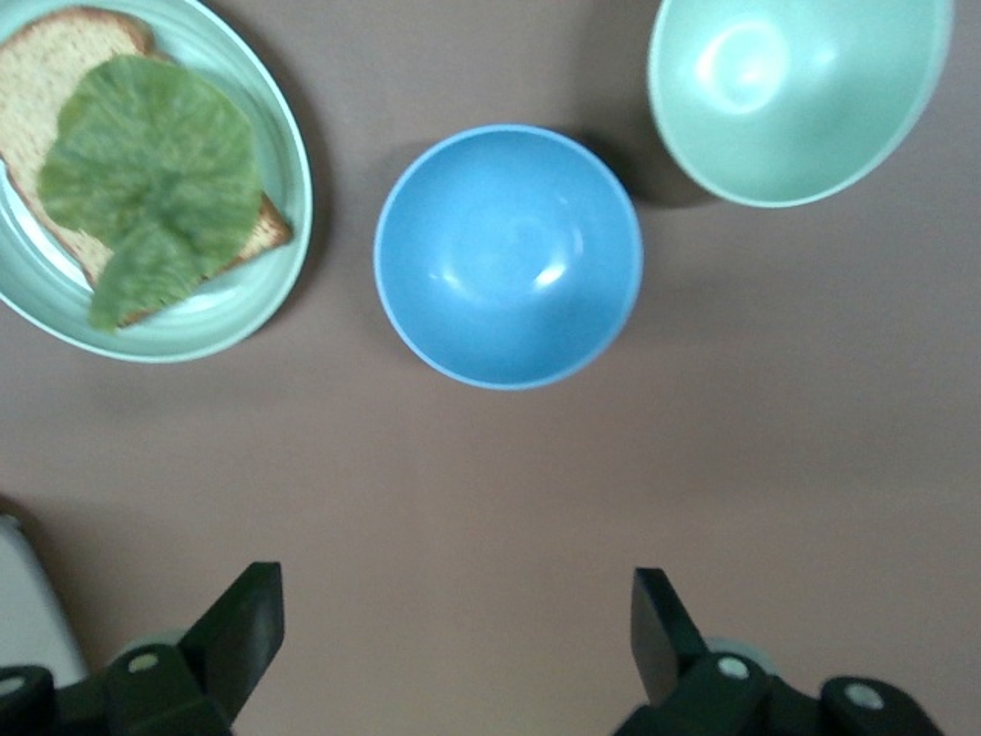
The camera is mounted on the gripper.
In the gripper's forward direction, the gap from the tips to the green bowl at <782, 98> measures 16.9 centimetres.
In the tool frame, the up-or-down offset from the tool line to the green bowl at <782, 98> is 19.6 centimetres up.
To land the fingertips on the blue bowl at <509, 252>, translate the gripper 1.8 centimetres to the right, 11.7 centimetres up and 19.5 centimetres forward.
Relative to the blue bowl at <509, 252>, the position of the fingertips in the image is lower.
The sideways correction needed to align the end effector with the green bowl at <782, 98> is 16.4 centimetres to the right.
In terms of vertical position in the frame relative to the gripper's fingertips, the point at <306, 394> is further up.
